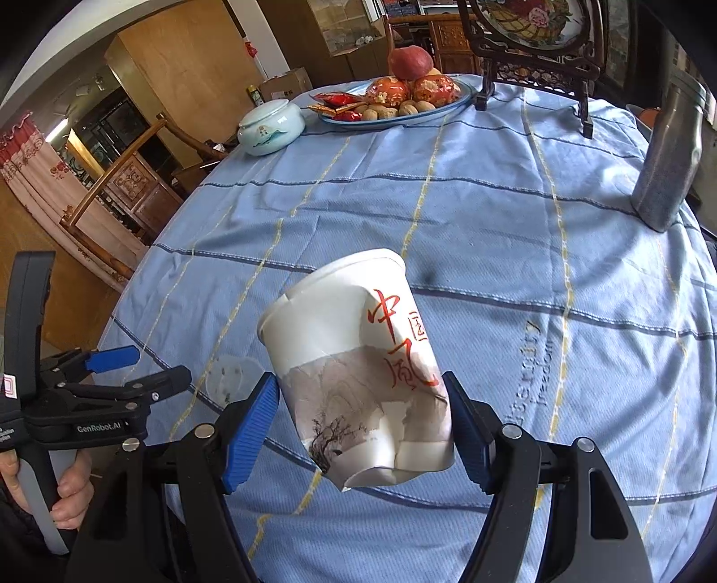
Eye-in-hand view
farther from lens, the point at column 363, row 241 or the point at column 186, row 223 = point at column 186, row 223
depth at the point at column 323, row 438 (cm) = 9.4
the point at column 447, row 209 to the point at column 338, row 313 depth separation (cm) = 17.3
the point at column 186, row 223 → the point at column 338, row 313 length (cm) = 48.3
distance from camera to the point at column 326, row 443 (cm) = 9.3
range to the point at column 330, row 185 (cm) = 34.4
